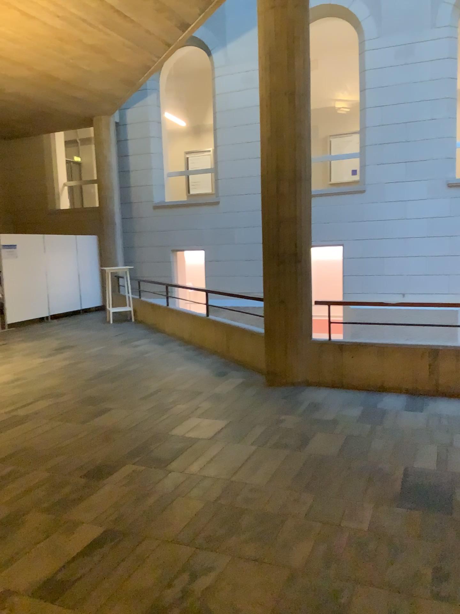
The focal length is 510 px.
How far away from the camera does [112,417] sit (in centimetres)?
467

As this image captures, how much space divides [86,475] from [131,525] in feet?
2.59

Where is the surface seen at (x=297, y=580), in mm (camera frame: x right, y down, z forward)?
(314, 1292, 2355)

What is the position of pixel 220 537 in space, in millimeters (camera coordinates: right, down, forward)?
(-46, 1258, 2711)

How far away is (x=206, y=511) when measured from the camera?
117 inches

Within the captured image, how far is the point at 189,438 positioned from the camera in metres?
4.11

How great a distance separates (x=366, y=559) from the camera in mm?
2494

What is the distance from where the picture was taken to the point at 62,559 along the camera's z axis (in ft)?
8.43

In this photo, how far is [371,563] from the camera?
2.46m

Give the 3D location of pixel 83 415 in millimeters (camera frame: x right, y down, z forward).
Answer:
(-1348, 1064, 4738)

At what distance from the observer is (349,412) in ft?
15.2

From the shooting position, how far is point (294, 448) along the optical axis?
12.6 feet

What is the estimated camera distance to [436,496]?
10.1ft

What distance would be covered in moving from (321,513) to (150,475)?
1.20 meters
